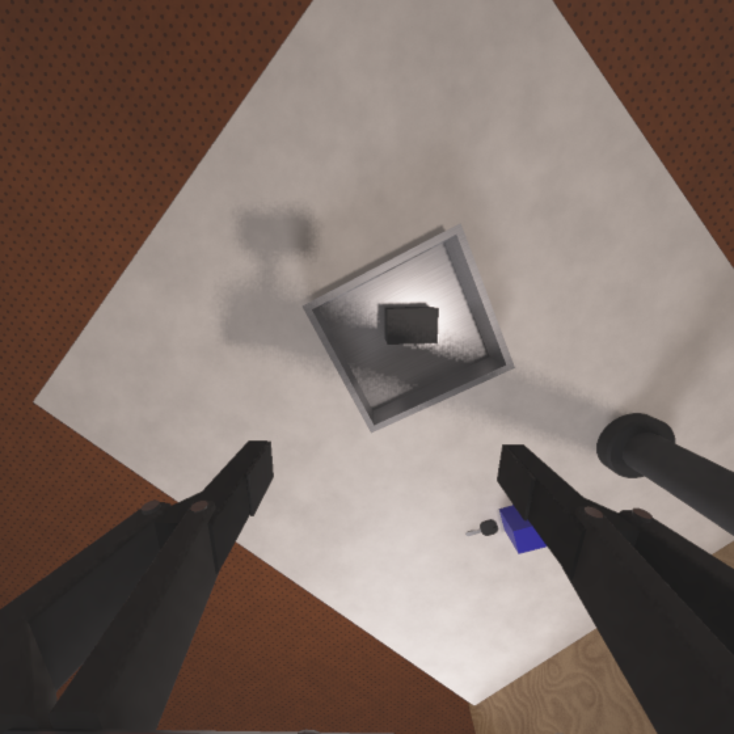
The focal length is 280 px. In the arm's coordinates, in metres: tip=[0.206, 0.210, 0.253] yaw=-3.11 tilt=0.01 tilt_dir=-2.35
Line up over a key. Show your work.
Key: pixel (485, 528)
Where the gripper would land: (373, 357)
Offset right in the image ≈ 0.177 m
Offset up in the image ≈ -0.261 m
Image right, in the arm's axes = (cos(yaw), sin(yaw)) = (cos(-3.11), sin(-3.11)) = (-1.000, -0.032)
Image up, in the arm's axes = (-sin(yaw), cos(yaw)) = (0.032, -1.000)
Move = offset right · image right + offset up · image up = 0.177 · (-1.000, -0.032) + (-0.261) · (0.032, -1.000) = (-0.185, 0.255) m
Target = tip + move = (0.206, 0.210) + (-0.185, 0.255) = (0.021, 0.465) m
Distance to move = √((-0.185)² + 0.255²) = 0.315 m
Already lined up (within 0.02 m)? 0.315 ≥ 0.02, so no
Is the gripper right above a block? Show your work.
Block: pixel (412, 325)
Where the gripper would land: (373, 357)
Offset right in the image ≈ 0.039 m
Offset up in the image ≈ 0.046 m
Image right, in the arm's axes = (cos(yaw), sin(yaw)) = (cos(-3.11), sin(-3.11)) = (-1.000, -0.032)
Image up, in the arm's axes = (-sin(yaw), cos(yaw)) = (0.032, -1.000)
Move = offset right · image right + offset up · image up = 0.039 · (-1.000, -0.032) + 0.046 · (0.032, -1.000) = (-0.038, -0.047) m
Target = tip + move = (0.206, 0.210) + (-0.038, -0.047) = (0.168, 0.163) m
Distance to move = √((-0.038)² + (-0.047)²) = 0.060 m
Lined up (within 0.02 m)? 0.060 ≥ 0.02, so no
